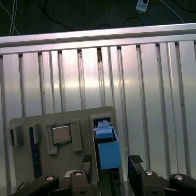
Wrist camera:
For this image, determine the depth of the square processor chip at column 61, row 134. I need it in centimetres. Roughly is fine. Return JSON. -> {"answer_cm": 30}
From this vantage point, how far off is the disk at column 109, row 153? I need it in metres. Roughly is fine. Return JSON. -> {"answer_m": 0.16}
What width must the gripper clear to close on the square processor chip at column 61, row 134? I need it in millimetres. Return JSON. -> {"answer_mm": 33}
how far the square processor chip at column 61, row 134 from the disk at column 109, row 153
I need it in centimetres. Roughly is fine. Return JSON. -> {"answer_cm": 16}
